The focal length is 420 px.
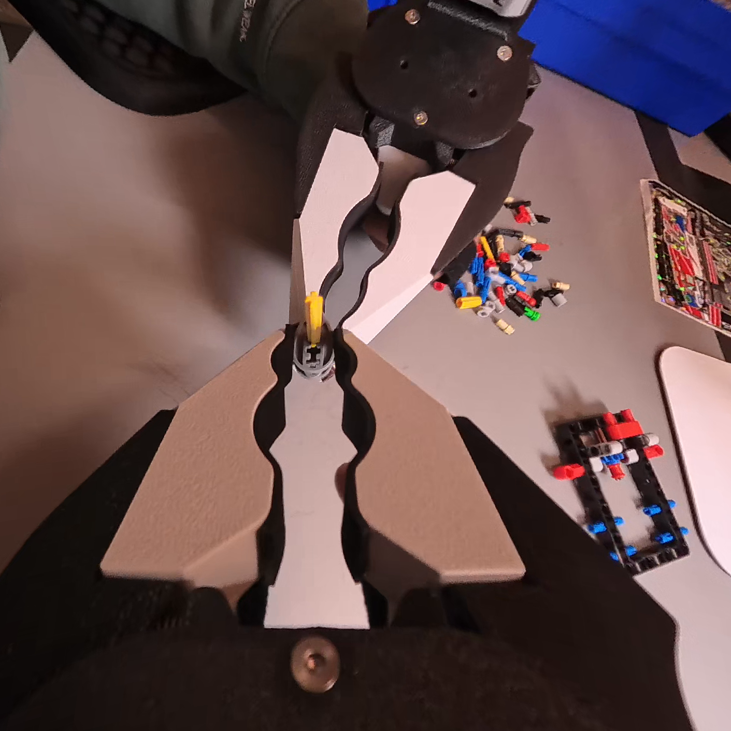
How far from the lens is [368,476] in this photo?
79 mm

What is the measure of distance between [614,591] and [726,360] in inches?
16.26

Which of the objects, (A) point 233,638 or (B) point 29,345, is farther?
(B) point 29,345

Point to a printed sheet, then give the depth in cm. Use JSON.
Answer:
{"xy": [730, 272], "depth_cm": 45.4}

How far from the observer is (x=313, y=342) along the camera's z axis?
0.150 m

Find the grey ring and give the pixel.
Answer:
[313, 358]

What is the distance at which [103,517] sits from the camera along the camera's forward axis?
6.5 cm

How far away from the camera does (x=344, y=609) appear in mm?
186

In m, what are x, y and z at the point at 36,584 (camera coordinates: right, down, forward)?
(-0.049, 0.032, 0.055)

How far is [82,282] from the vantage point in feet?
0.645

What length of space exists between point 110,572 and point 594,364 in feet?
1.082

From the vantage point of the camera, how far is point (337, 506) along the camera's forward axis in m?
0.204

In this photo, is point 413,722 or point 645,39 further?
point 645,39

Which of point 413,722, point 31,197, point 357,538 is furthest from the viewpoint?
point 31,197

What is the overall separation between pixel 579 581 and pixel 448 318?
0.747ft

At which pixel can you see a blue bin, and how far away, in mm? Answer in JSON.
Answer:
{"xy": [627, 25], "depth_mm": 453}

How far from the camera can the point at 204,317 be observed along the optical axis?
0.216 meters

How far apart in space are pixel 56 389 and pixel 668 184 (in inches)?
23.04

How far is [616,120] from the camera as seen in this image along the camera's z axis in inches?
19.99

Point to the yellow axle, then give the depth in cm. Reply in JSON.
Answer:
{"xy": [313, 313], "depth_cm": 14.4}

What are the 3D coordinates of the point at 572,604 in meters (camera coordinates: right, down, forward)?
(0.028, 0.034, 0.063)
